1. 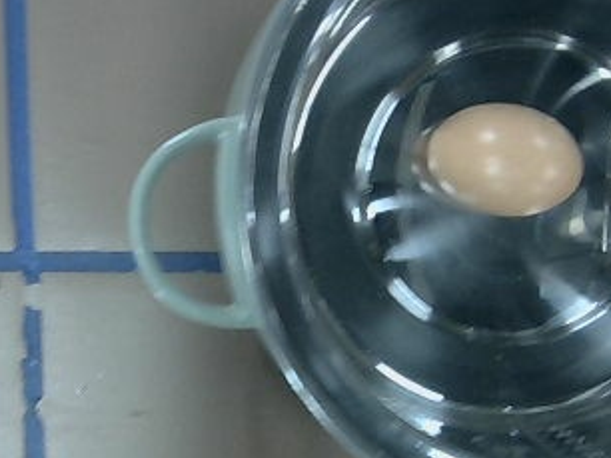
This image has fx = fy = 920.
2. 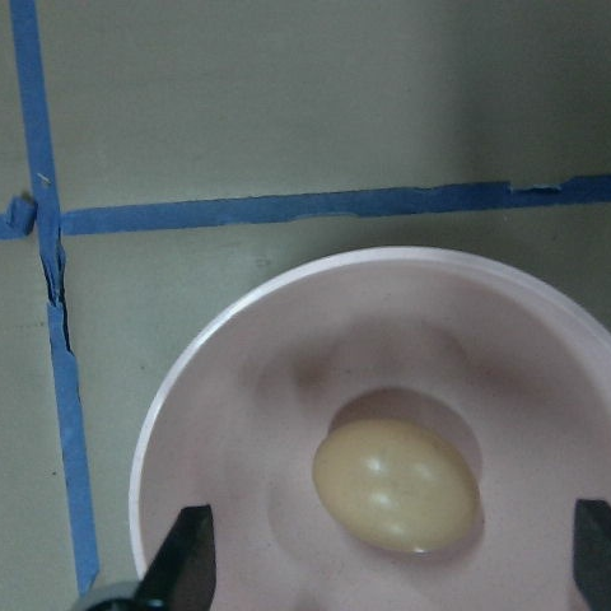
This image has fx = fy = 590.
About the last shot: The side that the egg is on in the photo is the right.
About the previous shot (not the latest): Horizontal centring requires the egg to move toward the left.
